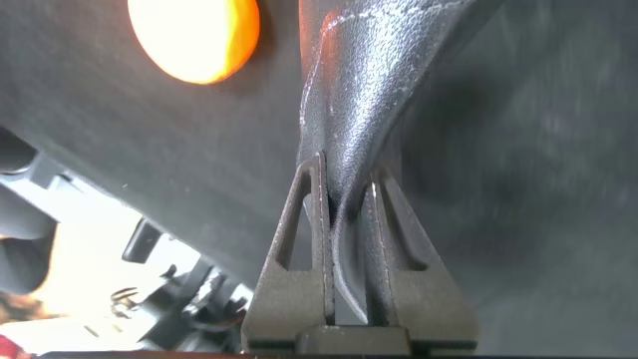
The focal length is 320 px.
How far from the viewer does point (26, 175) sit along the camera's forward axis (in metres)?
0.440

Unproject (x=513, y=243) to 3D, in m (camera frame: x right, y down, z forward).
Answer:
(0.141, 0.044, 0.230)

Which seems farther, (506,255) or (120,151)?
(120,151)

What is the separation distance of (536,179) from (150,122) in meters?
0.311

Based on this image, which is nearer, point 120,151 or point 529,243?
point 529,243

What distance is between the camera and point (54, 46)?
28.8 centimetres

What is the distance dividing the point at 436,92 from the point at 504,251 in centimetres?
13.0

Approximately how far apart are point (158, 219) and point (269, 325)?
0.346m

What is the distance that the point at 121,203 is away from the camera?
1.275 ft

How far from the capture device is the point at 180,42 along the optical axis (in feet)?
0.606

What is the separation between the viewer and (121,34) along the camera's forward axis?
0.257 m

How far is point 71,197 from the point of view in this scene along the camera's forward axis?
0.448 metres

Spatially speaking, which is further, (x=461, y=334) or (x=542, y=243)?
(x=542, y=243)

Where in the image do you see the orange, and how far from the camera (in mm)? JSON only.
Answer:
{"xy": [194, 36], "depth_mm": 182}

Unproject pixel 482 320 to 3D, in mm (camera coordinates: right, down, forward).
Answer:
(142, 118, 275)

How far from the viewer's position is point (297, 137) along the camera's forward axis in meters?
0.247

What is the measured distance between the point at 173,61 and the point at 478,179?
0.208m

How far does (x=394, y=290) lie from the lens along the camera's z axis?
8.3 centimetres
